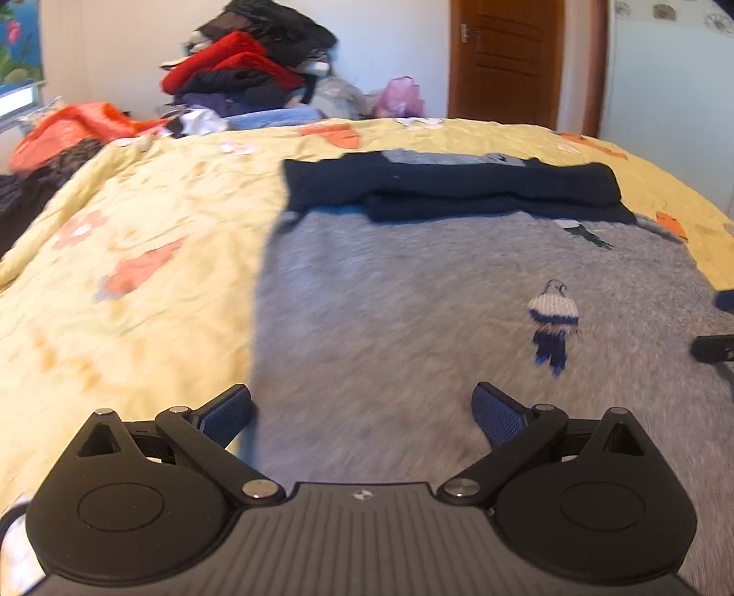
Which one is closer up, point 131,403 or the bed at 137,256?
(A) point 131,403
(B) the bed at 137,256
A
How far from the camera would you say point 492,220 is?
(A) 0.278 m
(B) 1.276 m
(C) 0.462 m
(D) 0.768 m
A
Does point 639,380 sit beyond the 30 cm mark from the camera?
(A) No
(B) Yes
A
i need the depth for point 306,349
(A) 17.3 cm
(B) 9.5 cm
A
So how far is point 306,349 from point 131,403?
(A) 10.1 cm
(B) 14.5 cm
A
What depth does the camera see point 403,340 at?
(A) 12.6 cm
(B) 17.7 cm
B
